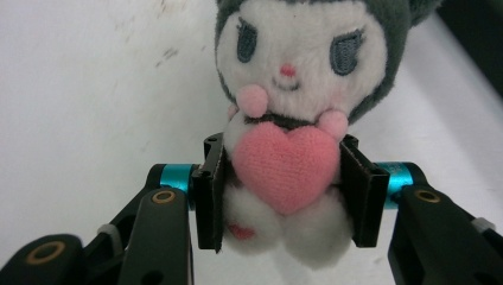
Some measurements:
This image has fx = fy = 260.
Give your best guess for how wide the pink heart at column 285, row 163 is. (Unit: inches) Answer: ~0.9 inches
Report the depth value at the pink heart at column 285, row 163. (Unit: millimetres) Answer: ~57 millimetres
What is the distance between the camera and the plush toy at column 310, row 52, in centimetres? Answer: ~5.8 centimetres
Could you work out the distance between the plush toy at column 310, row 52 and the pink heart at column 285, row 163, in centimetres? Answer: ~2.5 centimetres
